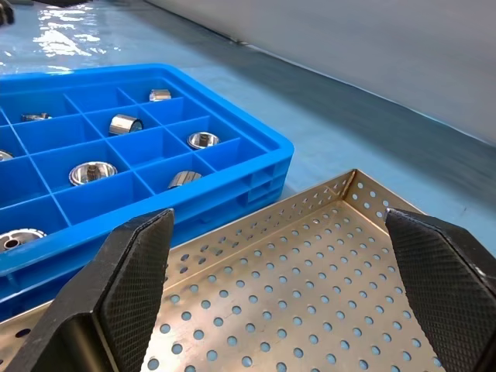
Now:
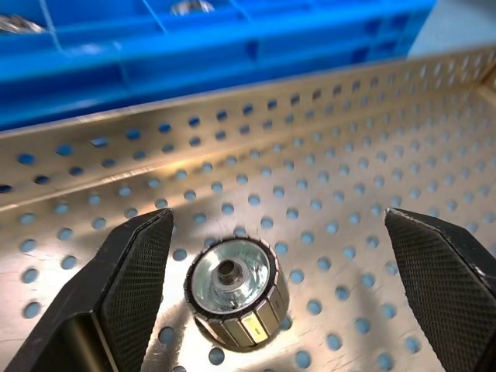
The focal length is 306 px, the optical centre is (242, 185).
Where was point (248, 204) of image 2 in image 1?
[146, 371]
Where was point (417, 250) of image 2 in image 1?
on the gripper
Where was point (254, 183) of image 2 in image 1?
[152, 344]
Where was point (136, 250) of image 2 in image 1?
on the gripper
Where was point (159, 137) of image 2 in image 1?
hidden
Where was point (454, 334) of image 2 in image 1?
on the gripper
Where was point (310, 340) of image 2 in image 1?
out of view
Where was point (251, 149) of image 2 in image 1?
hidden
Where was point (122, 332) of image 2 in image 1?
on the gripper
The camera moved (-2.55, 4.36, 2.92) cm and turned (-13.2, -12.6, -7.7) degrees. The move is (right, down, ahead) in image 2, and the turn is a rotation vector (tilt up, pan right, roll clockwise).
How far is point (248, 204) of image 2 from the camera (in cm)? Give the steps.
Match in image 1: (146, 371)
Lens distortion: small
Corrected for the turn = (146, 371) rotated by (13.2, 12.6, 7.7) degrees = (206, 271)
Shift in y = 271 - 204 = 67 px
Pixels from centre = 271 - 185 = 86 px
Depth = (focal length · move down - pixels from centre · move ahead) / shift = (306 · 4.36 - 86 · 2.92) / 67 = (1334.16 - 251.12) / 67 = 1083.04 / 67 = 16.2 cm
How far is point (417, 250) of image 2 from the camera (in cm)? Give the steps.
Match in image 1: it moves with the camera, so can't triangulate
Estimated depth ≈ 8.4 cm
